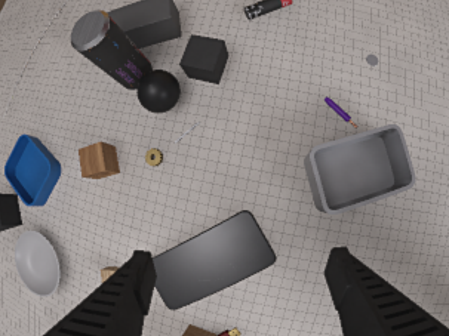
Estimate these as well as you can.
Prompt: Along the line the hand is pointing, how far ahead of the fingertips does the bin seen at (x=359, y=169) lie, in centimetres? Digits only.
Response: 19.8

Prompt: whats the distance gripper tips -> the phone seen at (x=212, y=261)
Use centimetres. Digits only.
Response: 22.7

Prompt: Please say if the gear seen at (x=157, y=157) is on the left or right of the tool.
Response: left

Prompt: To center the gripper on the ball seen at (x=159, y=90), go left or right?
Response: left

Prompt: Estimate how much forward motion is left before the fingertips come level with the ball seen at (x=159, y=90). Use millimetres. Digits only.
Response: 239

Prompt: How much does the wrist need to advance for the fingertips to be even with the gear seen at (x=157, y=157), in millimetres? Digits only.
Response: 234

